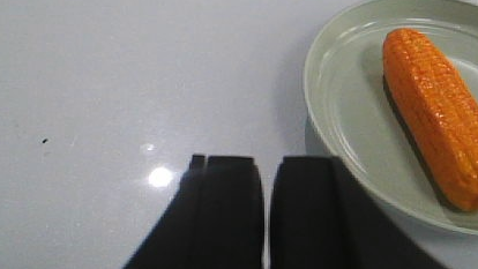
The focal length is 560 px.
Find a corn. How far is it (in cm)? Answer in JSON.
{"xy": [471, 164], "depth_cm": 31.5}
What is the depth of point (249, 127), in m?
0.374
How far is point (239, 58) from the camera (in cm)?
41.4
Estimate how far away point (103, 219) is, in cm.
32.4
